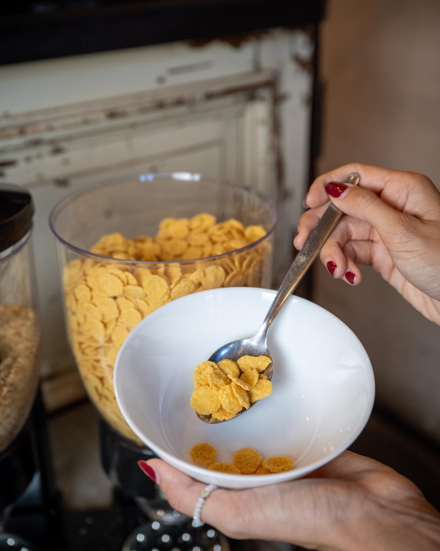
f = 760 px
Query: What's the real length of the corn flake @ (224, 468), longest dimension?
Result: 1.6 centimeters
Query: Tell me how wide the white ceramic bowl is.
Result: 15.0 centimeters
Query: Let me know the length of the beaded ring.
Result: 2.4 centimeters
Query: Checking: how far is the beaded ring @ (201, 503) from the white ceramic bowl @ (274, 421)?
Result: 7.2 centimeters
Query: The metal spoon @ (281, 296) from the corn flake @ (224, 468), distance?
Result: 10.4 centimeters
